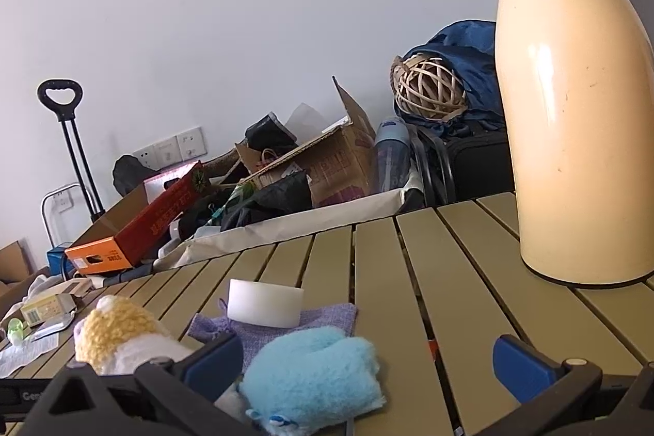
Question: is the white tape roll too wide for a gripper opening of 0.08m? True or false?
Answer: False.

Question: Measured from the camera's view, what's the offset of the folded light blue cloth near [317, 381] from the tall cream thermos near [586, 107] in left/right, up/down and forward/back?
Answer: Left: 0.173m, then down: 0.167m, then back: 0.018m.

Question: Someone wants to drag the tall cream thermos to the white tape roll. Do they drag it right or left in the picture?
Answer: Left.

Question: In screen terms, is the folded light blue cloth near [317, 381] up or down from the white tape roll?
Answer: Down.

